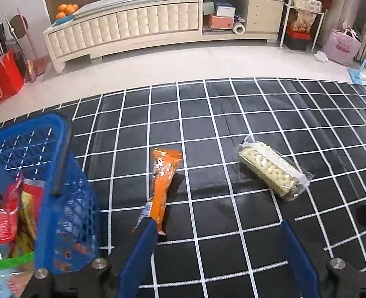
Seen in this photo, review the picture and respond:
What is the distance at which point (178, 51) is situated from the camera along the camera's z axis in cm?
135.1

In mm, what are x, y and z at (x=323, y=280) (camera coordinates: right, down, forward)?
(48, 47, 54)

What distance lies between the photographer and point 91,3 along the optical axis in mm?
1255

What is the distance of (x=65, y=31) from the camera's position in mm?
1162

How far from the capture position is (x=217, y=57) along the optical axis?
1.27 meters

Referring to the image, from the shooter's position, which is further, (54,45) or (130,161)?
(54,45)

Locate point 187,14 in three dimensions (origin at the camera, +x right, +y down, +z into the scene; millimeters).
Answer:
(-6, -878, 1216)

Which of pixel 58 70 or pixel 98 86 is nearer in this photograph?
pixel 98 86

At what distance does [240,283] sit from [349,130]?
0.31 m

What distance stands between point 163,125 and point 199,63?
104.1 centimetres

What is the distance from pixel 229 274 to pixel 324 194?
0.516ft

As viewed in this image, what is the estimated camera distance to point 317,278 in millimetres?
56

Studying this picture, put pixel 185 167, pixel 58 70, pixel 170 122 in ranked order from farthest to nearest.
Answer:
pixel 58 70 > pixel 170 122 > pixel 185 167

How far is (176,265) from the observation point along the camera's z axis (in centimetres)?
20.0

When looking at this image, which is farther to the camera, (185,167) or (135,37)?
(135,37)

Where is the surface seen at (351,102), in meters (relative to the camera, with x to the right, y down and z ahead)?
(0.340, -0.104, 0.339)

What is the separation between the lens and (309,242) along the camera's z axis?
7.5cm

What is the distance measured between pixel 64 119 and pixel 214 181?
0.18m

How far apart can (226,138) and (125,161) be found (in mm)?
144

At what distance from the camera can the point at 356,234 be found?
0.19m

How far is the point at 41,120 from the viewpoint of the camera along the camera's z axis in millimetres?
172

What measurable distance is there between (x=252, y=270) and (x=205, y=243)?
0.186 ft

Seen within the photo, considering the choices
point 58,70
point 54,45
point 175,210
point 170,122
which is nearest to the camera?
point 175,210
